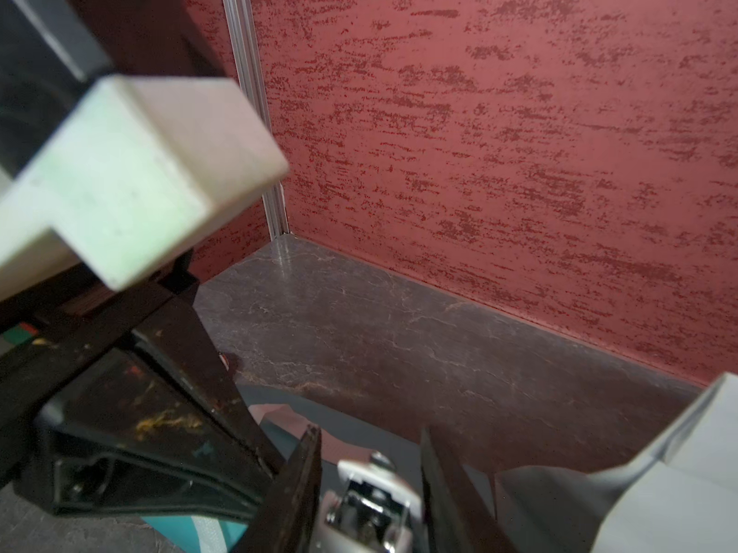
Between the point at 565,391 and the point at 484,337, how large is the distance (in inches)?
4.71

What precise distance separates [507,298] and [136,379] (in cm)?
54.0

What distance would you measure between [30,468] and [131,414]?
0.113 feet

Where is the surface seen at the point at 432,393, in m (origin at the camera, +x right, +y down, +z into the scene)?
(0.083, 0.143, 0.410)

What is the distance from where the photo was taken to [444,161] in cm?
47.7

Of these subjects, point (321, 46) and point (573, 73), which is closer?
point (573, 73)

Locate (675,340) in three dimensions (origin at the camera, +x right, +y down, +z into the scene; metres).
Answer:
(0.416, 0.081, 0.425)

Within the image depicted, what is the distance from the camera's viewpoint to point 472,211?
1.613ft

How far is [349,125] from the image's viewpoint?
536mm

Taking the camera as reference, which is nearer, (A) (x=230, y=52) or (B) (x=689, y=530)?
(B) (x=689, y=530)

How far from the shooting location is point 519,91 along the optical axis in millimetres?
381

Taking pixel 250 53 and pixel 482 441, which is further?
pixel 250 53

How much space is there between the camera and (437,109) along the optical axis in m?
0.444

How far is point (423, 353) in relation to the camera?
0.460 m

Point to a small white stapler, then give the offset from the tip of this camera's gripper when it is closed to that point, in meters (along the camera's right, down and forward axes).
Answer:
(370,502), offset (0.000, 0.004, -0.017)

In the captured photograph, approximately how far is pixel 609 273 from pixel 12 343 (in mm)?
544

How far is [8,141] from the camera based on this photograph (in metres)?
0.047

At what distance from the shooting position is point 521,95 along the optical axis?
15.02 inches
